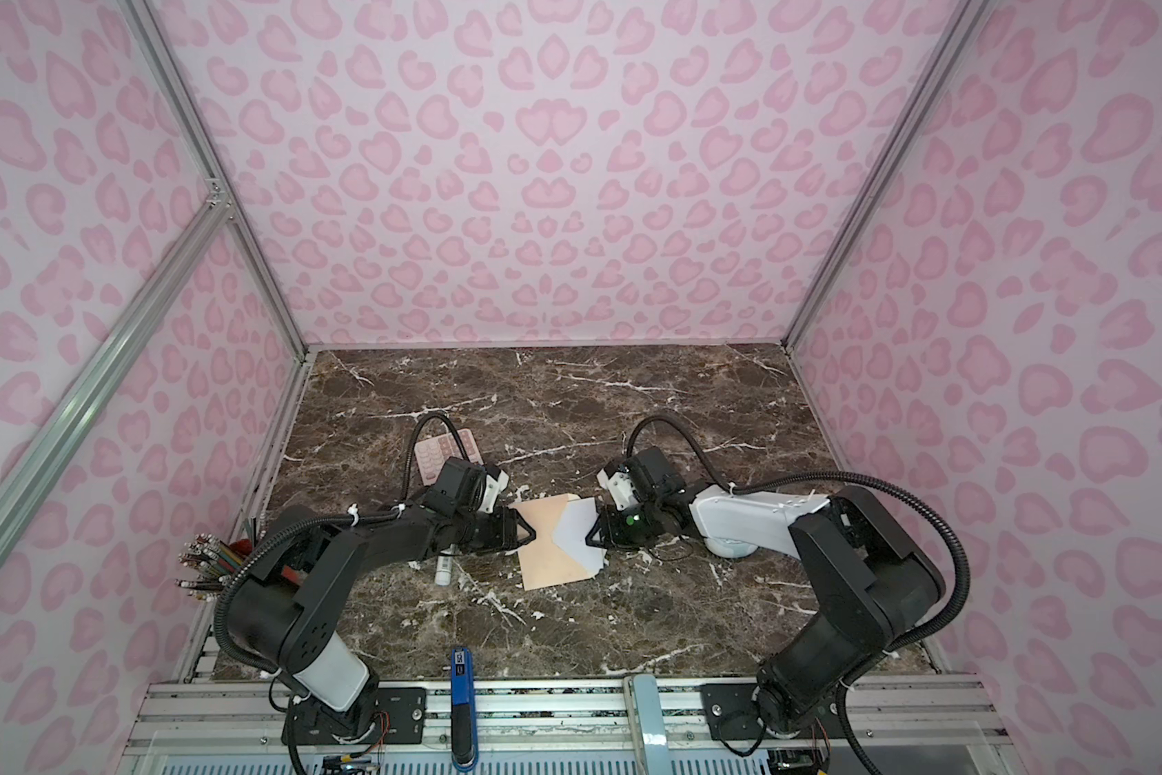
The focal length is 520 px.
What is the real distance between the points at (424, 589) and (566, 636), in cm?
24.6
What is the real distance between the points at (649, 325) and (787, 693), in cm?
80.3
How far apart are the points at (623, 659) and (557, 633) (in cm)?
10.6
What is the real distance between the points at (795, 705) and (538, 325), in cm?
85.7
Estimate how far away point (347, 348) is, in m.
1.24
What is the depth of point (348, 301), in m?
1.17
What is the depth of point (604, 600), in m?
0.86
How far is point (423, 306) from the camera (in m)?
1.19
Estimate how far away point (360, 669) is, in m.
0.64
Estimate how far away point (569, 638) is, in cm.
81.9
